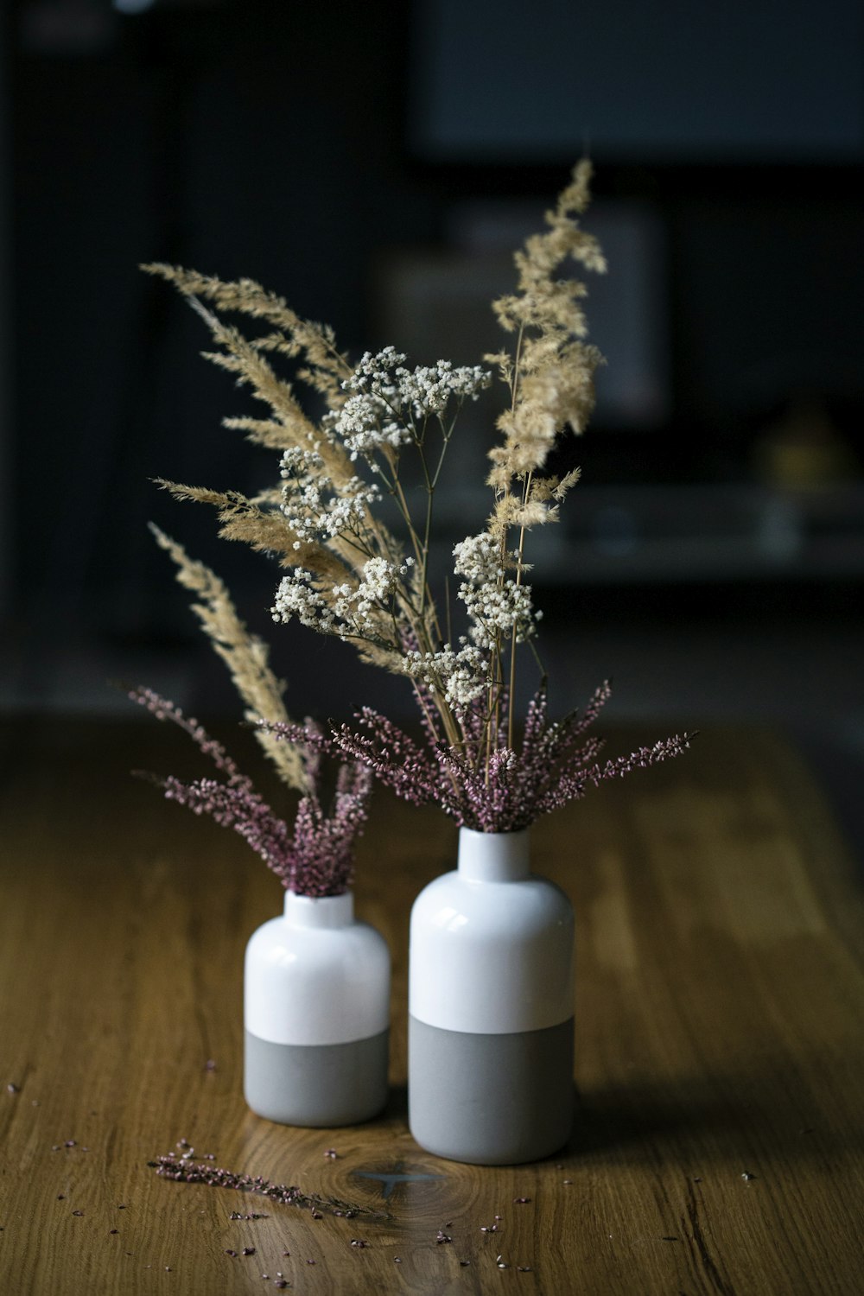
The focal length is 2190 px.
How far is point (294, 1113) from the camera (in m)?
1.04
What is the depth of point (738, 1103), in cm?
108.1
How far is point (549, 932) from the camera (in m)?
0.99
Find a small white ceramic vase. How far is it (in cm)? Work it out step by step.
Position in the image: (491, 1007)
Opposite edges: (488, 1163), (491, 834)
Size in pixels = √((491 − 488)² + (1163 − 834)²) = 329 px
Actual size ≈ 15.0 cm
Depth = focal length × actual size ÷ size in pixels = 2190 × 15.0 ÷ 329 = 99.8 cm
